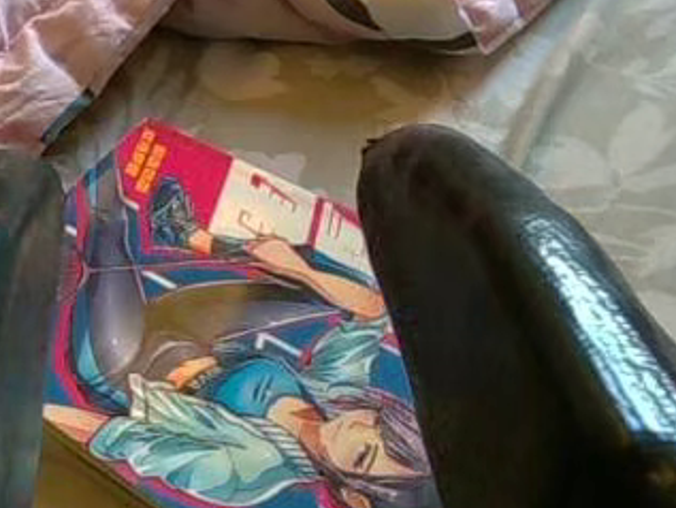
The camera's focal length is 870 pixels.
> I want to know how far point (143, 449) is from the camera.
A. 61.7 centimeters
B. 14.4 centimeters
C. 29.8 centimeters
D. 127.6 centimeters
C.
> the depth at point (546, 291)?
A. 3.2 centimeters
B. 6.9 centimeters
B.
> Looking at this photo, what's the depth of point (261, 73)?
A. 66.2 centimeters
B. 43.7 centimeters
B.
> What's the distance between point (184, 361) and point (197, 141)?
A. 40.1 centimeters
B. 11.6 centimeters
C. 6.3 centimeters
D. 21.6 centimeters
B.
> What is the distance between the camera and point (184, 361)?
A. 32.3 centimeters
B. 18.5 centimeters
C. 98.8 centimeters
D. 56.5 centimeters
A.
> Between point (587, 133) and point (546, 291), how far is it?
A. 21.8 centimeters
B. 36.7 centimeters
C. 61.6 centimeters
B.
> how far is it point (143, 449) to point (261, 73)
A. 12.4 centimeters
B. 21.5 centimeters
B.
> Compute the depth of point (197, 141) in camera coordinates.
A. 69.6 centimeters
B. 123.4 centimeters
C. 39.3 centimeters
C.
